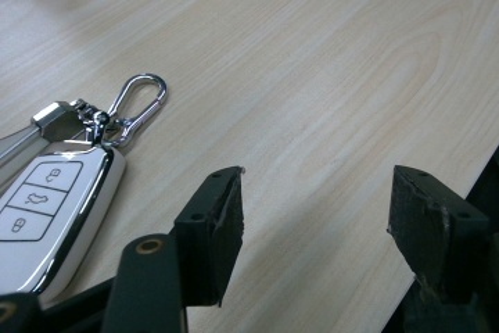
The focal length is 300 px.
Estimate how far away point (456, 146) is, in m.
0.15
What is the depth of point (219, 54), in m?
0.17
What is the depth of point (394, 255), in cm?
13.1
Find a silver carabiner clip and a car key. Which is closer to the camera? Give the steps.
Silver carabiner clip: at (128, 125), depth ≈ 14.6 cm
Car key: at (56, 200), depth ≈ 12.0 cm
Depths: 12.0 < 14.6
Answer: car key
